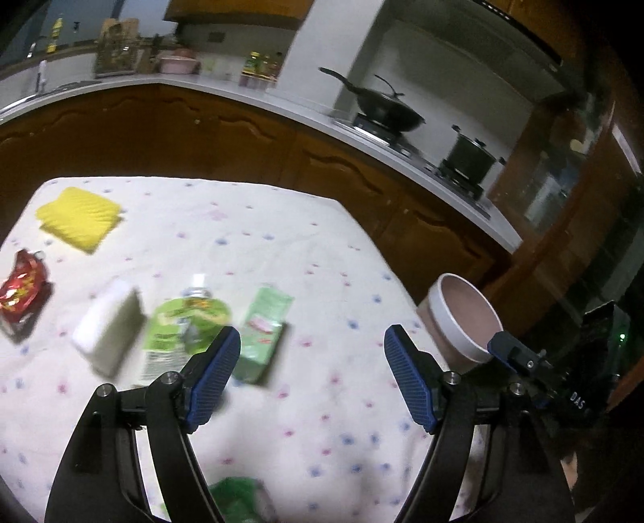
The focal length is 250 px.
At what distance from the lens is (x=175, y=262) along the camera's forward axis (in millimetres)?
273

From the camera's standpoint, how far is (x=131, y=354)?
0.175 meters

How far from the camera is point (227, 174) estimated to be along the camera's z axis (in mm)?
1014

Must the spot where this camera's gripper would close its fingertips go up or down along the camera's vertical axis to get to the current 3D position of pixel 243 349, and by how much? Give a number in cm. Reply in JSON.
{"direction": "down", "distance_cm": 3.2}

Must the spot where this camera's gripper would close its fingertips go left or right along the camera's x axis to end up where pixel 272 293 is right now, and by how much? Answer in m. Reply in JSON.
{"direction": "left", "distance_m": 0.036}

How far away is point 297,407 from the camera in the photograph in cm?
20.5

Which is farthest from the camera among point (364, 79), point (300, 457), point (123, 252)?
point (364, 79)

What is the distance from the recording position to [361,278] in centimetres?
38.1

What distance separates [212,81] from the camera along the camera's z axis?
103.5 cm

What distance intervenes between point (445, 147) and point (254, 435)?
4.671ft

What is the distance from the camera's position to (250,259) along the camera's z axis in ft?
1.068

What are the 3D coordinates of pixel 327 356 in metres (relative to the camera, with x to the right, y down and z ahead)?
(0.019, 0.101, 0.260)

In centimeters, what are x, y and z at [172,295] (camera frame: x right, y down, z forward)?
(-14.9, 3.4, 24.0)

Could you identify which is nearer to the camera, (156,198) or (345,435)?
(345,435)

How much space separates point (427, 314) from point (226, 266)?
0.351 meters

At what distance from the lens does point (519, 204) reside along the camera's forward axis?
83.9cm

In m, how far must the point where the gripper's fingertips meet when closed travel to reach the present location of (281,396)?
0.121

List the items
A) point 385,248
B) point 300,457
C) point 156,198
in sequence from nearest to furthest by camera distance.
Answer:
1. point 300,457
2. point 156,198
3. point 385,248

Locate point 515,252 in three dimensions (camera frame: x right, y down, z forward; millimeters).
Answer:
(796, -47, 718)

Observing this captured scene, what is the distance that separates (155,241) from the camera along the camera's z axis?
0.282 meters

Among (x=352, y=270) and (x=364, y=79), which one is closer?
(x=352, y=270)

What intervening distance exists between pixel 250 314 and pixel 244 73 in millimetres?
1428

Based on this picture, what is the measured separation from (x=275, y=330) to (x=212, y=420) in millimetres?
100

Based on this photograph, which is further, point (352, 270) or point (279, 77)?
point (279, 77)

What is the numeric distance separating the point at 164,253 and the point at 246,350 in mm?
181

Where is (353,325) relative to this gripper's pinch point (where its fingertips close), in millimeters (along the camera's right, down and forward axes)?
(55, 43, 176)

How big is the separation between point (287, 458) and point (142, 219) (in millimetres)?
352
